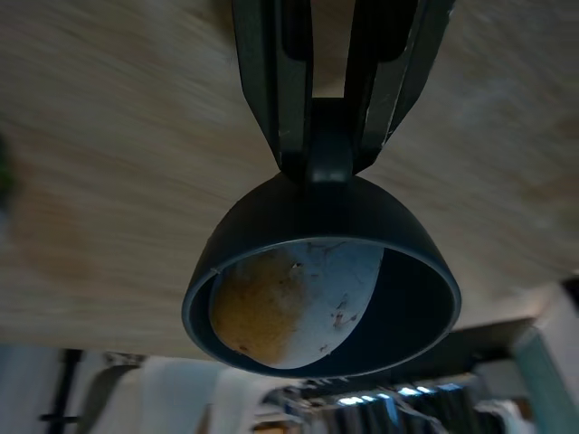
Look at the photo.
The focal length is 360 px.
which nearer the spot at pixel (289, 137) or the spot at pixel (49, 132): spot at pixel (289, 137)
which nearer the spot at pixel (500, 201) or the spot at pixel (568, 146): spot at pixel (568, 146)
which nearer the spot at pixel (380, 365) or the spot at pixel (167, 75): spot at pixel (380, 365)
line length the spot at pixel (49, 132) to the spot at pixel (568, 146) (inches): 12.5
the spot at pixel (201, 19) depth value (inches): 5.8
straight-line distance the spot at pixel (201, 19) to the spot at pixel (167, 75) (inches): 1.3
